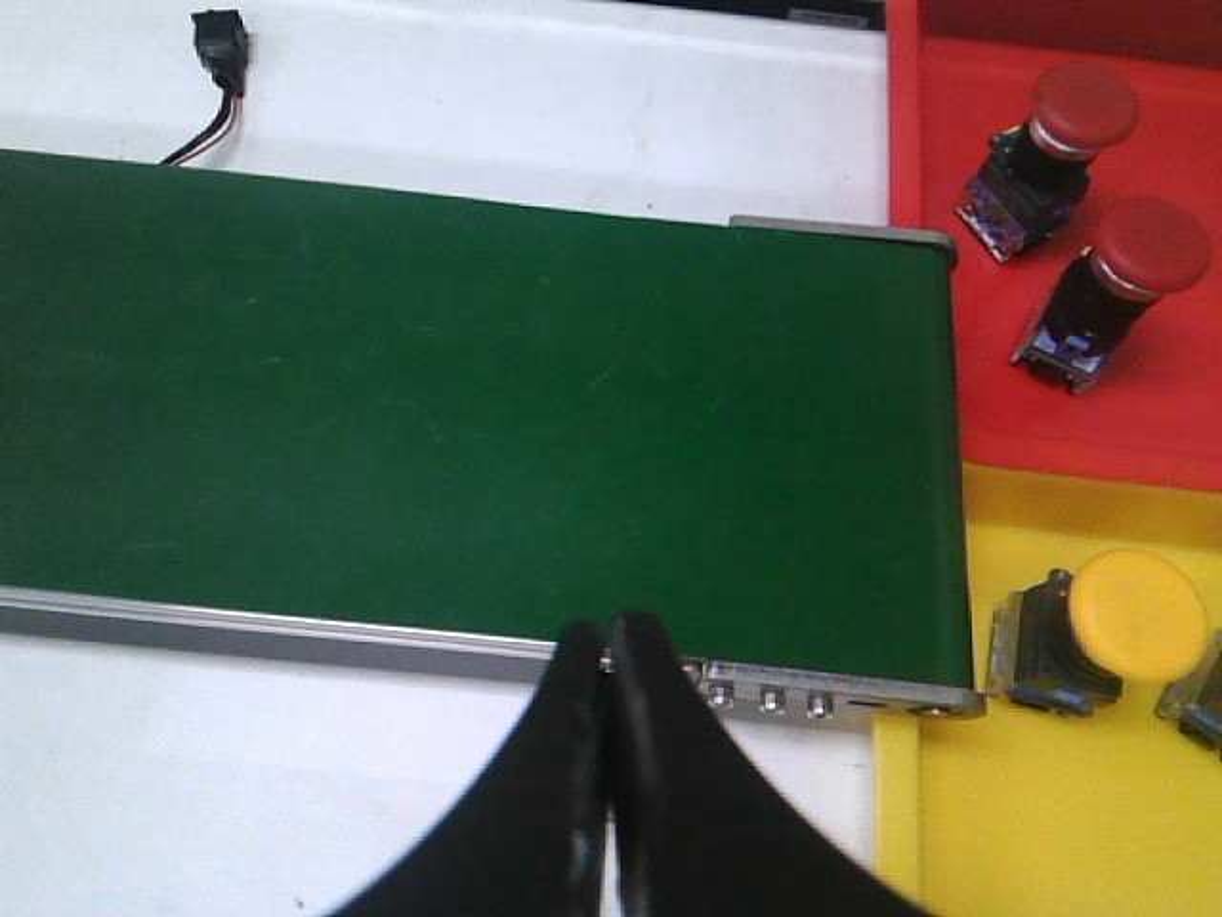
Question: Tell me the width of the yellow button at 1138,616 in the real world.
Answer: Best guess: 37 mm.

